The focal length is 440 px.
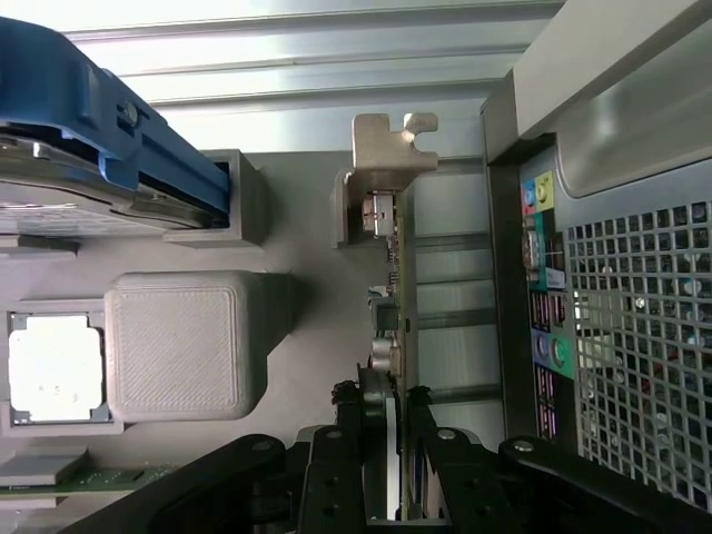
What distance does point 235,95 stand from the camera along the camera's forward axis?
0.748ft

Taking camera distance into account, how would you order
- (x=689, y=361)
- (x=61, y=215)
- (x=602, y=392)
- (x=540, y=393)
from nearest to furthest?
1. (x=689, y=361)
2. (x=61, y=215)
3. (x=602, y=392)
4. (x=540, y=393)

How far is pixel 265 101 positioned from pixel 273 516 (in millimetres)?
197

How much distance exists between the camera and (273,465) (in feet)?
0.32

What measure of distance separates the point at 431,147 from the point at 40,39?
184 millimetres

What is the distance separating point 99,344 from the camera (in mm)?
205

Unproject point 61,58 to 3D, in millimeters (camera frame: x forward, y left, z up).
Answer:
(73, 49, 36)

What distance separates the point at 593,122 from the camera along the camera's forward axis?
154 millimetres

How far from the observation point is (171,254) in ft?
0.72

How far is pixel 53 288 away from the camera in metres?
0.22

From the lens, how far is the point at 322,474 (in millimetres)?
87

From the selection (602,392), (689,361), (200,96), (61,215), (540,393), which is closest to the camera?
(689,361)

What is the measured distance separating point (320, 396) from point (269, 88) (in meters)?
0.16

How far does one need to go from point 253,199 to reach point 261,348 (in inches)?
4.94

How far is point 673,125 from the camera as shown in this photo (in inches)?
4.41

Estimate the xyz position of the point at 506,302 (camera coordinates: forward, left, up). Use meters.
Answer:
(0.211, -0.073, -0.014)

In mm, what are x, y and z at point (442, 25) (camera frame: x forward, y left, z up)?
(228, -46, 130)

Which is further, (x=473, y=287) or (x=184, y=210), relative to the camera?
(x=473, y=287)

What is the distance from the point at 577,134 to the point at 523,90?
2.6 centimetres

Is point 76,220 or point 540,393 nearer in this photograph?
point 76,220

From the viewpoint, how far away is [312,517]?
0.07 m

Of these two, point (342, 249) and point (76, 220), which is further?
point (342, 249)

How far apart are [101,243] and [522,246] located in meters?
0.21
